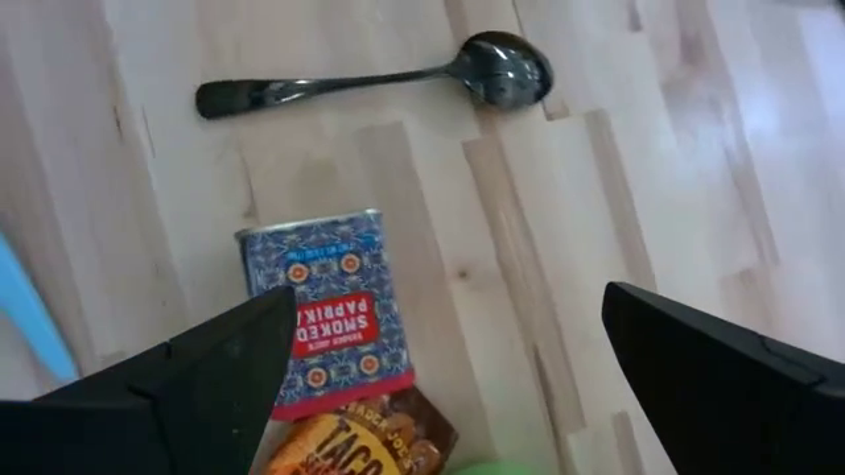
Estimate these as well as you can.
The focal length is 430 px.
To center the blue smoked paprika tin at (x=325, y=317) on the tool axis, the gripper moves 5.1 cm to the left and 4.3 cm down.
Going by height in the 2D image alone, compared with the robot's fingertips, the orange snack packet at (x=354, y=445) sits lower.
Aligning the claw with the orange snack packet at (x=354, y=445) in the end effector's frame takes 4.3 cm to the left and 11.7 cm down.
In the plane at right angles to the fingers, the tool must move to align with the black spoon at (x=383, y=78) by 3.2 cm to the left and 5.3 cm up.
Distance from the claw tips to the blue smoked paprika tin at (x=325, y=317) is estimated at 9.3 cm.
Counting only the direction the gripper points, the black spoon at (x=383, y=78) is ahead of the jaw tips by 16.2 cm.
